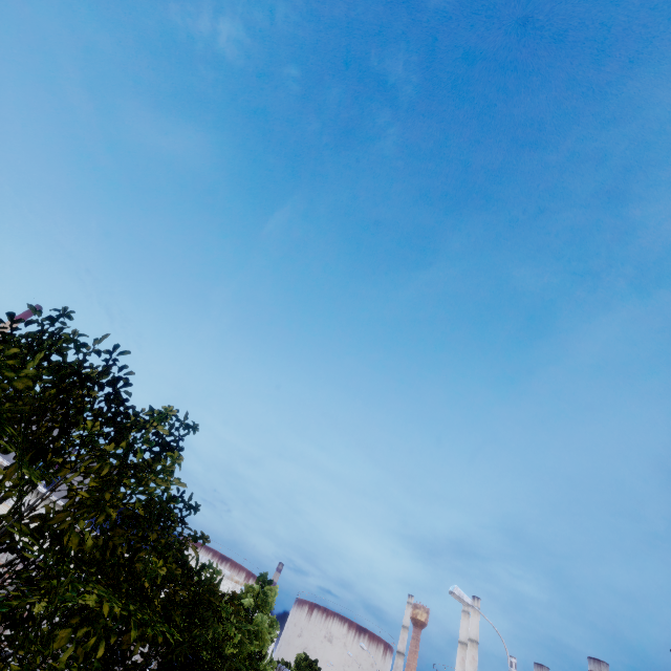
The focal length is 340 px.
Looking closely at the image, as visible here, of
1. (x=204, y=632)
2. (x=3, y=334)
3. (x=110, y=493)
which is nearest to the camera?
(x=110, y=493)

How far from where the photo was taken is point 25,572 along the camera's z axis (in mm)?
4152

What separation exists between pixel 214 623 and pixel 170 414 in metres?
10.4

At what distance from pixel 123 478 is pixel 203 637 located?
10.1 m

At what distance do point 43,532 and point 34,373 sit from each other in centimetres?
198

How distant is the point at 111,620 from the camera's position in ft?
14.1

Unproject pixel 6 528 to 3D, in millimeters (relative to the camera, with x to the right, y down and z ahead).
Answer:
(-3886, 2287, 3967)

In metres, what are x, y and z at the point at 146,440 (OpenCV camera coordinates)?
(-2.70, 1.50, 4.78)

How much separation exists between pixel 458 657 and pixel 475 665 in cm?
753

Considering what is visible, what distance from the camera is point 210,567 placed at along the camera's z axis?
49.8ft

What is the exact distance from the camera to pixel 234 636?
1200 centimetres

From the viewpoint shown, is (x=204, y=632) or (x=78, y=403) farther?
(x=204, y=632)

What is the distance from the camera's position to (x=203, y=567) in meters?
6.27

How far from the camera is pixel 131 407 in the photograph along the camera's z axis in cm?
470

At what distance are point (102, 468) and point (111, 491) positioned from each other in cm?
64

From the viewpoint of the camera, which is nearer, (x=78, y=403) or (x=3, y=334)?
(x=78, y=403)

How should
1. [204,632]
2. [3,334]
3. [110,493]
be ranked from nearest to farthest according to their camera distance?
[110,493]
[3,334]
[204,632]

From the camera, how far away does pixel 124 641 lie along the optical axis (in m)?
4.47

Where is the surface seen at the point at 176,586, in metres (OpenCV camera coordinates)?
(-2.38, 3.76, 5.03)

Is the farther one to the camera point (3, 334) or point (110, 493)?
point (3, 334)

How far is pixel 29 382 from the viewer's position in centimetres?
445

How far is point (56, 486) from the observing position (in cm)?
444

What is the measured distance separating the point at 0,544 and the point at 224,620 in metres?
11.6
